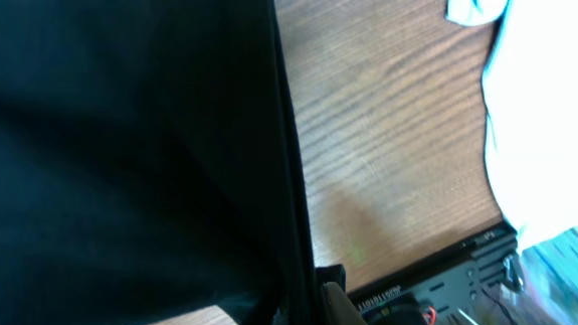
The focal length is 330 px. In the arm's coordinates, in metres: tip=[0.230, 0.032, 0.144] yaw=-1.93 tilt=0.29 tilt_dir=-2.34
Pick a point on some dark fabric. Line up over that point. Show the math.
Dark fabric: at (147, 217)
Spot straight below the gripper: (248, 129)
Offset right in the image ~ -0.072 m
Offset up in the image ~ -0.054 m
Image right, in the arm's axes = (cos(yaw), sin(yaw)) = (cos(-1.93), sin(-1.93)) = (-0.352, -0.936)
Image up, in the arm's axes = (-sin(yaw), cos(yaw)) = (0.936, -0.352)
Move = offset right * image right + offset up * image up = -0.072 * (-0.352, -0.936) + (-0.054) * (0.936, -0.352) = (-0.025, 0.086) m
Goal = tip + move = (0.230, 0.032) + (-0.025, 0.086) = (0.205, 0.118) m
Distance to move = sqrt((-0.025)**2 + 0.086**2) = 0.090 m
Lined up before the move (within 0.02 m)? 0.090 >= 0.02, so no
